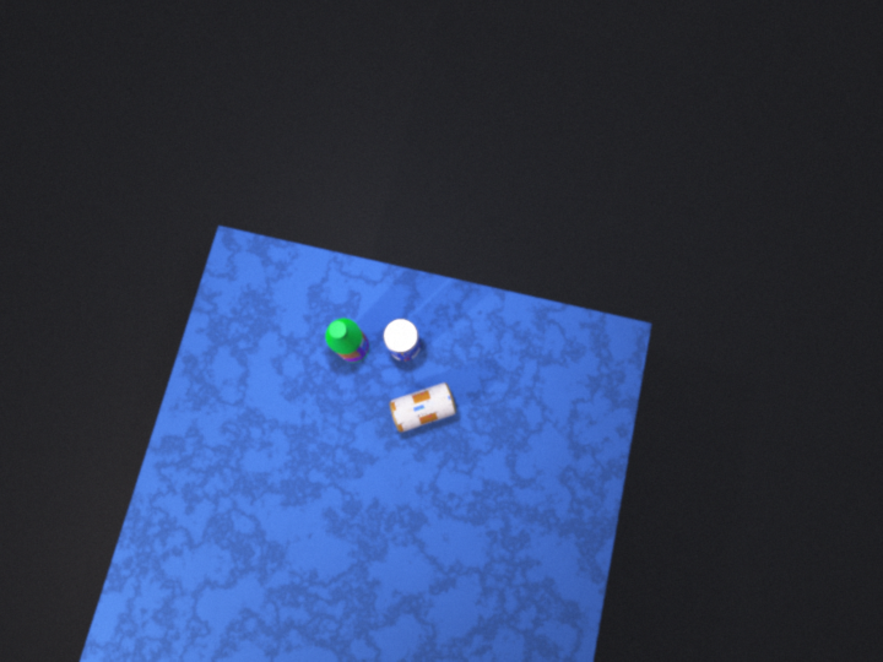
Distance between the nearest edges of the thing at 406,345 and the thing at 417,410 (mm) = 70
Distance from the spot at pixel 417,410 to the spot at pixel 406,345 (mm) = 133
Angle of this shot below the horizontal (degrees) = 80
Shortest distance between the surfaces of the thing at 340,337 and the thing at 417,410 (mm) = 107
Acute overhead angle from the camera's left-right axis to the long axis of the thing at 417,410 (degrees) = 19
